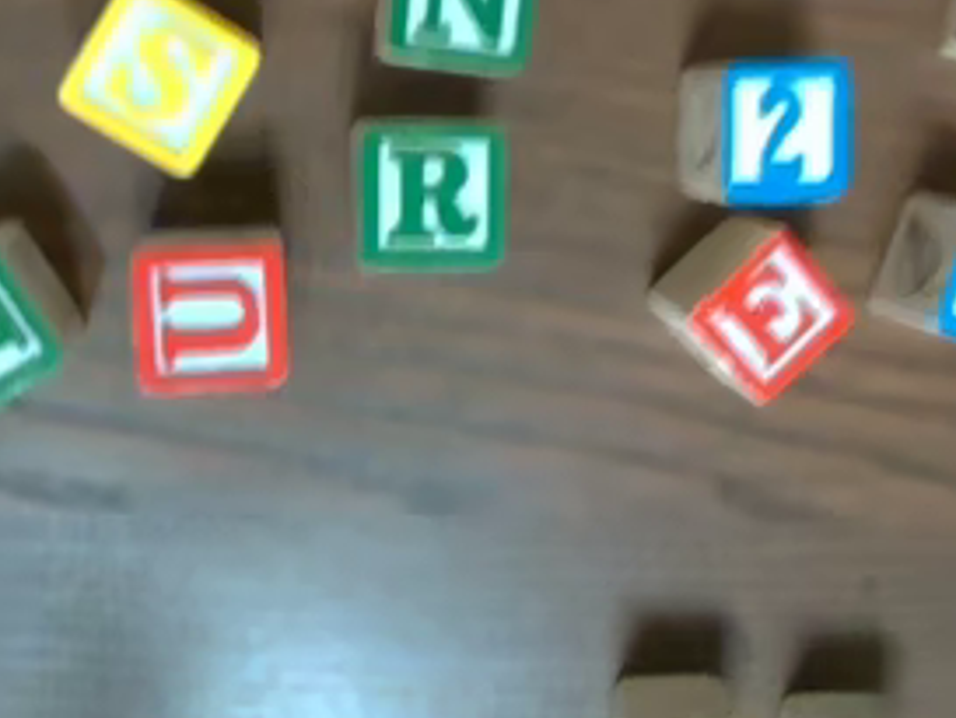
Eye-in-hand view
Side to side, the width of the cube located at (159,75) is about 3.0cm.
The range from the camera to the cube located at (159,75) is 22.4cm.
